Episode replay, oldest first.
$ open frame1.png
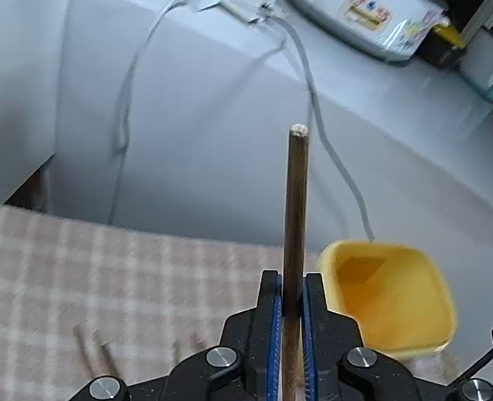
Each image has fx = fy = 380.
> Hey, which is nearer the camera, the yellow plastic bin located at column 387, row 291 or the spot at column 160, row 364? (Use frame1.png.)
the spot at column 160, row 364
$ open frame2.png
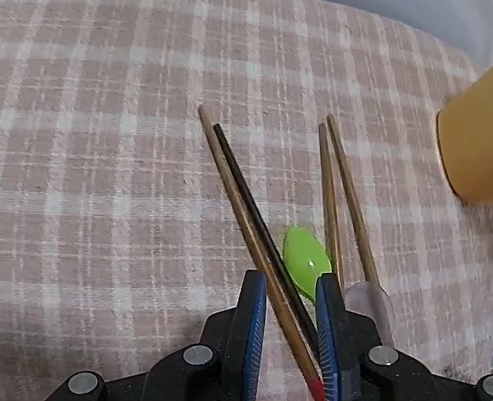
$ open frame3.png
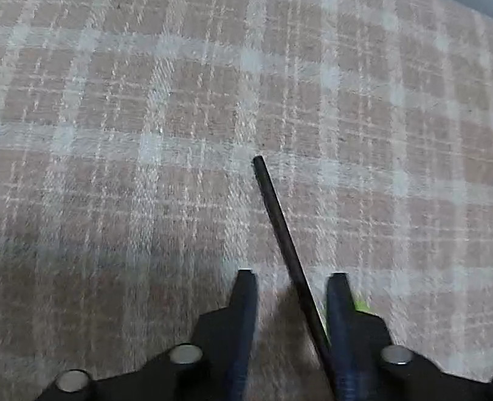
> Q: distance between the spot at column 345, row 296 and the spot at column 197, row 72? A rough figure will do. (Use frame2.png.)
0.17 meters
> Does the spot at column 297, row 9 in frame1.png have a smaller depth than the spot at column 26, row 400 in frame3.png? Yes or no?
no
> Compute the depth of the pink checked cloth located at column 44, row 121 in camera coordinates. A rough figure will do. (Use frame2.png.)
0.19 meters
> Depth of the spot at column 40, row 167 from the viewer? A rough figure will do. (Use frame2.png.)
0.19 meters
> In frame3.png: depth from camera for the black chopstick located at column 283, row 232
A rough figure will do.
0.15 meters
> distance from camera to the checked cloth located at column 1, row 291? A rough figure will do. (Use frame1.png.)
0.30 meters
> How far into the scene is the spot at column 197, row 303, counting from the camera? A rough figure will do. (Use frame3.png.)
0.14 meters
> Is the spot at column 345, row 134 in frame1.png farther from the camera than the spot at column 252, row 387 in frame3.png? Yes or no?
yes
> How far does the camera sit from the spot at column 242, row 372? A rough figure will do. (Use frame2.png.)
0.08 meters
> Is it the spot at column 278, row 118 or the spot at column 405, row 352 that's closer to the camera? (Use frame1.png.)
the spot at column 405, row 352
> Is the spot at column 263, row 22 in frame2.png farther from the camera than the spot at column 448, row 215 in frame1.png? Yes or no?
no
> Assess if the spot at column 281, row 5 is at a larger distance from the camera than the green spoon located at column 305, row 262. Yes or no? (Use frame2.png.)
yes
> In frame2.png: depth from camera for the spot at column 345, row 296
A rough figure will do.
0.22 meters
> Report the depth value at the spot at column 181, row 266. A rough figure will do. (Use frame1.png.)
0.41 meters
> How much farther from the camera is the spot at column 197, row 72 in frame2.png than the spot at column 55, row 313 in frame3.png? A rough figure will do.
0.10 meters
